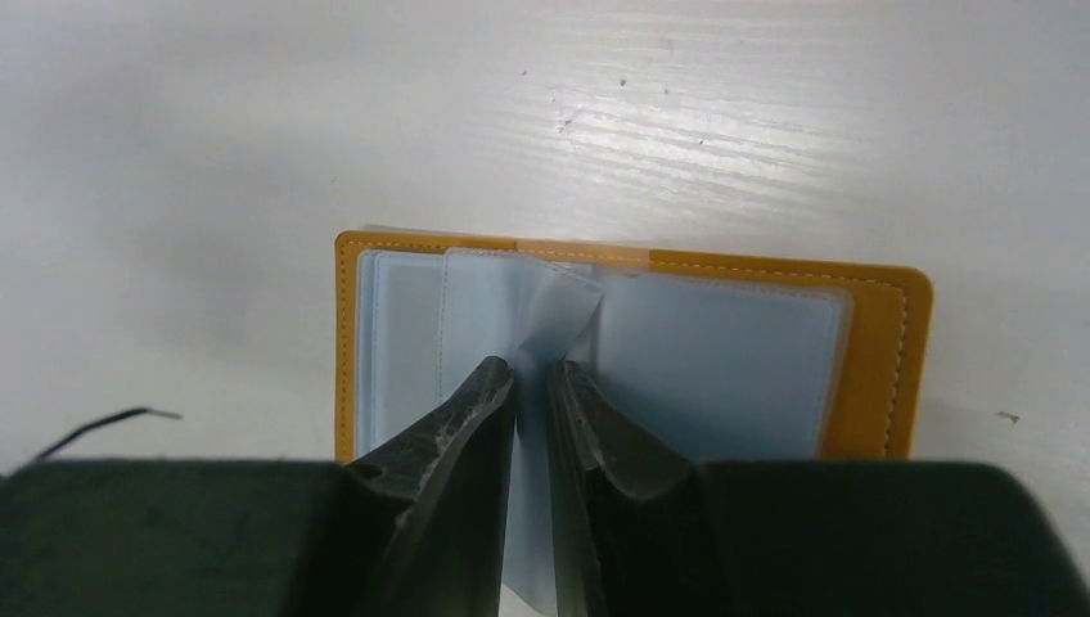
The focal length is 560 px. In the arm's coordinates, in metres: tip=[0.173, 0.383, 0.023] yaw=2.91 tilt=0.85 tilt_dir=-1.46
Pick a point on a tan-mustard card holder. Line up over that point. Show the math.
Tan-mustard card holder: at (878, 355)
Spot straight below the gripper: (533, 373)
Error right in the image ~ 0.082 m
Error up in the image ~ 0.010 m
Image right, in the arm's axes = (cos(yaw), sin(yaw)) = (cos(2.91), sin(2.91)) = (-0.973, 0.230)
Image up, in the arm's axes = (-sin(yaw), cos(yaw)) = (-0.230, -0.973)
Move = error right * image right + error up * image up = 0.082 * (-0.973, 0.230) + 0.010 * (-0.230, -0.973) = (-0.082, 0.009) m
Target = tip + move = (0.173, 0.383) + (-0.082, 0.009) = (0.091, 0.392) m
Distance to move = sqrt((-0.082)**2 + 0.009**2) = 0.082 m
Lined up to begin with (within 0.02 m)? 0.082 >= 0.02, so no
